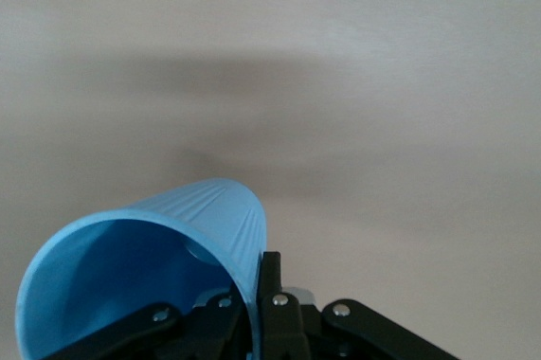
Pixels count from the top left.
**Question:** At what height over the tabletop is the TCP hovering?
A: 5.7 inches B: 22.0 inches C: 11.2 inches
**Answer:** A

